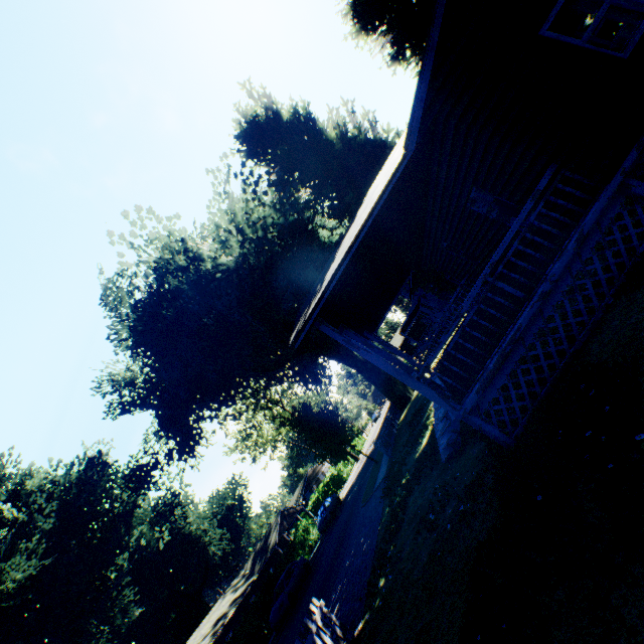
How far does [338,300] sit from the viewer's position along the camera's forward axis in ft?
25.7

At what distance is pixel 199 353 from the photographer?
2348 centimetres

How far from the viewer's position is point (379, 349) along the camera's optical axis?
29.8 feet

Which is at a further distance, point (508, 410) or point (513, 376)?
point (513, 376)

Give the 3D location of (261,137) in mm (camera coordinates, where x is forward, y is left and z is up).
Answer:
(21406, 4047, 12275)

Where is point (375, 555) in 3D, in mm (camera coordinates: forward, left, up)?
(10125, -1693, -7356)

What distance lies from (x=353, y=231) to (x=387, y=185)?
145 cm

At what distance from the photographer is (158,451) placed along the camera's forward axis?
3052 centimetres

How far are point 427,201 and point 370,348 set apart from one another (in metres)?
5.34

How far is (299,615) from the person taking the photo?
55.9 ft

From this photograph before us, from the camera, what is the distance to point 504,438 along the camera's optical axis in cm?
591

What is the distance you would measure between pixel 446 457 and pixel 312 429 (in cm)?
1714

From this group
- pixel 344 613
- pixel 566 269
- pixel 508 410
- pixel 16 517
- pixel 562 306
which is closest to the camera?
pixel 566 269

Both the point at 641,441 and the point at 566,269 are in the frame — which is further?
the point at 566,269

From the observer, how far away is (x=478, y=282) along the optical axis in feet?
20.5

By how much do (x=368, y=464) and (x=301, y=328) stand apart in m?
28.4

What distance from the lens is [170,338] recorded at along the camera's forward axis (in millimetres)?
22766

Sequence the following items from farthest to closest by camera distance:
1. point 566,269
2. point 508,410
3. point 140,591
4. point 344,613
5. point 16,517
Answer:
point 140,591 > point 16,517 > point 344,613 > point 508,410 > point 566,269

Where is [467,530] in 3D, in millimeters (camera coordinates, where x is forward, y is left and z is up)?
(5656, -2554, -3668)

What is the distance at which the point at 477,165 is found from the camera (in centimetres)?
734

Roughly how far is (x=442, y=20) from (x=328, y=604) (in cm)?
1767

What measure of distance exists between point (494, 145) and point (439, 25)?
2.49 m

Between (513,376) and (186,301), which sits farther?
(186,301)
